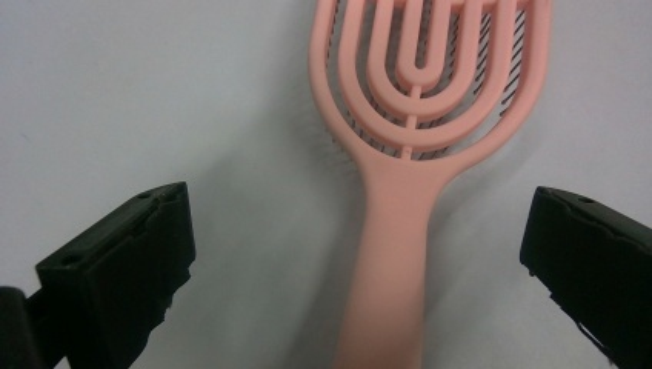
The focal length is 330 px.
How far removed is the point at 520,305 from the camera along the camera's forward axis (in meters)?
0.12

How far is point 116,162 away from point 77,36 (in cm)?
7.0

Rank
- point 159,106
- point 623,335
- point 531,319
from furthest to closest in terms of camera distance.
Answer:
1. point 159,106
2. point 531,319
3. point 623,335

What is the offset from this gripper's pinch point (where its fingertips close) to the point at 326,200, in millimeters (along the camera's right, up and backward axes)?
(-9, 1, -19)

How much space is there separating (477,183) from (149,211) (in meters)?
0.11

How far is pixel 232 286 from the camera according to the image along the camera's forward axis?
128mm

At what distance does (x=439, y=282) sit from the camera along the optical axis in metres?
0.12

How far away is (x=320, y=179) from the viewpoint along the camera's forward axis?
0.440 feet

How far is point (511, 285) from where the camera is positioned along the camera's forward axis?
0.12 m

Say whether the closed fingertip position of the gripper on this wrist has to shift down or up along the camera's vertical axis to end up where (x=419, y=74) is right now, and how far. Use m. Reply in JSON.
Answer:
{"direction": "up", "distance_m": 0.042}

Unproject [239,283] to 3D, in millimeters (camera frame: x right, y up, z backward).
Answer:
(-33, -38, -128)

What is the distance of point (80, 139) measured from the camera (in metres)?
0.15

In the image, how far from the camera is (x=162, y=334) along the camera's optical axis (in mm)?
127

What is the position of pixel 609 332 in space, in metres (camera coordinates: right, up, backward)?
(0.056, -0.029, -0.066)

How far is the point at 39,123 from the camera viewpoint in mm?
151

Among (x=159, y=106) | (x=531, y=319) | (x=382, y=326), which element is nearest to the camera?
(x=382, y=326)

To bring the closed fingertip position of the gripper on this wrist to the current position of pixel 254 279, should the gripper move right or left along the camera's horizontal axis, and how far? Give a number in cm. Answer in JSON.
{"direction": "left", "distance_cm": 3.7}

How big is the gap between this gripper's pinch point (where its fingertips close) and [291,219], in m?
0.03

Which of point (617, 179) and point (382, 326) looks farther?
point (617, 179)

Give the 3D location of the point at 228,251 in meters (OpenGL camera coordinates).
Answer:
(-0.038, -0.026, -0.131)

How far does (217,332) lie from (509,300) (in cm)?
10.8

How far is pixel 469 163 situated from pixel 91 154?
154 millimetres

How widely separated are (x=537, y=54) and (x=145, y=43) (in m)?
0.16

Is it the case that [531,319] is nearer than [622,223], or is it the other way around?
[622,223]

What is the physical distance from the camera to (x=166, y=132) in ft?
0.47

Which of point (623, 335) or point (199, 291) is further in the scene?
point (199, 291)

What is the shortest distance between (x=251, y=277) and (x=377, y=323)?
0.06 metres
